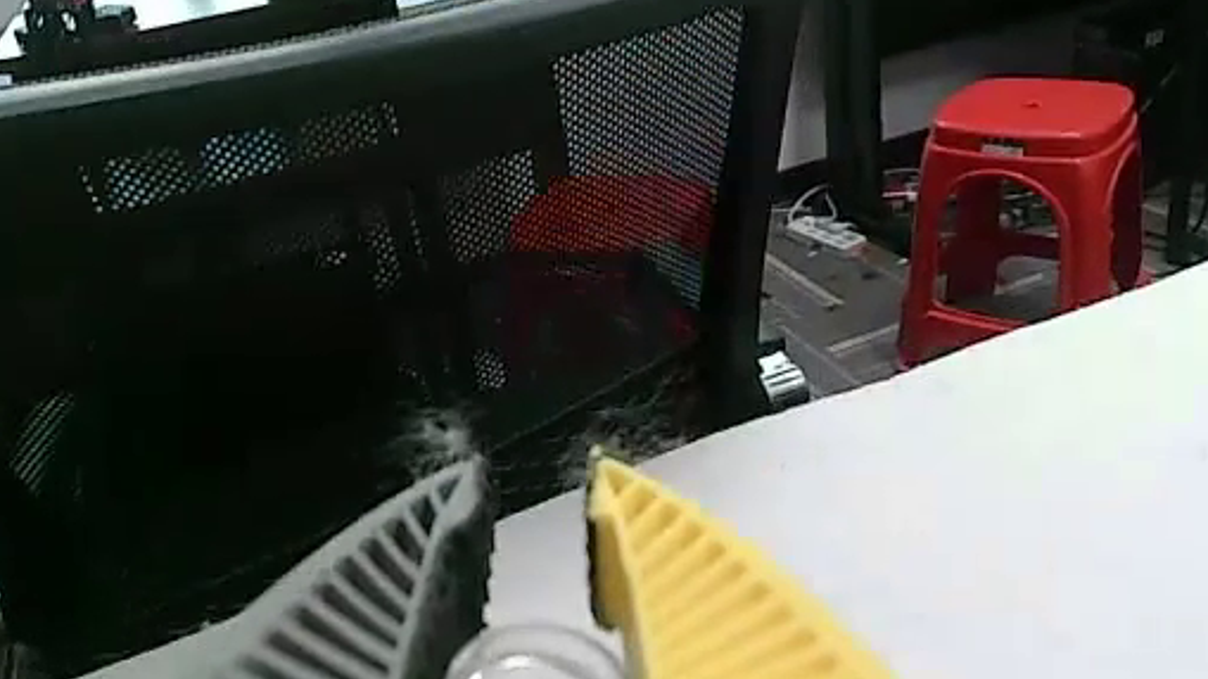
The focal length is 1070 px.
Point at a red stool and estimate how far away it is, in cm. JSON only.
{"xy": [1038, 188], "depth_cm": 174.1}
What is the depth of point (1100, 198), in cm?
169.8
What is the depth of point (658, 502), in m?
0.118
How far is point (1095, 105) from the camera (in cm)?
182.2
